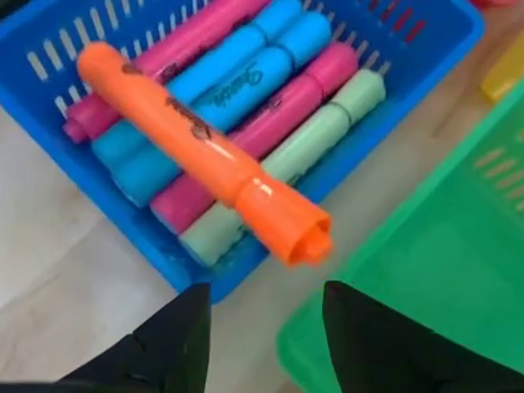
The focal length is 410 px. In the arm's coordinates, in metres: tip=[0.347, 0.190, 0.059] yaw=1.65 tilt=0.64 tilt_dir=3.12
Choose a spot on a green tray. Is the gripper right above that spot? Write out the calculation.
Green tray: at (484, 253)
Spot straight below the gripper: (246, 321)
Error right in the image ≈ 0.114 m
Error up in the image ≈ 0.032 m
Image right, in the arm's axes = (cos(yaw), sin(yaw)) = (cos(1.65), sin(1.65)) = (-0.079, 0.997)
Image up, in the arm's axes = (-sin(yaw), cos(yaw)) = (-0.997, -0.079)
Move = error right * image right + error up * image up = 0.114 * (-0.079, 0.997) + 0.032 * (-0.997, -0.079) = (-0.041, 0.111) m
Goal = tip + move = (0.347, 0.190) + (-0.041, 0.111) = (0.306, 0.301) m
Distance to move = sqrt((-0.041)^2 + 0.111^2) = 0.118 m
Lined up (within 0.02 m)? 0.118 >= 0.02, so no
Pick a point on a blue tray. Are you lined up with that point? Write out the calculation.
Blue tray: at (29, 51)
Spot straight below the gripper: (246, 321)
Error right in the image ≈ -0.081 m
Error up in the image ≈ 0.089 m
Image right, in the arm's axes = (cos(yaw), sin(yaw)) = (cos(1.65), sin(1.65)) = (-0.079, 0.997)
Image up, in the arm's axes = (-sin(yaw), cos(yaw)) = (-0.997, -0.079)
Move = error right * image right + error up * image up = -0.081 * (-0.079, 0.997) + 0.089 * (-0.997, -0.079) = (-0.082, -0.088) m
Goal = tip + move = (0.347, 0.190) + (-0.082, -0.088) = (0.265, 0.102) m
Distance to move = sqrt((-0.082)^2 + (-0.088)^2) = 0.120 m
Lined up (within 0.02 m)? 0.120 >= 0.02, so no
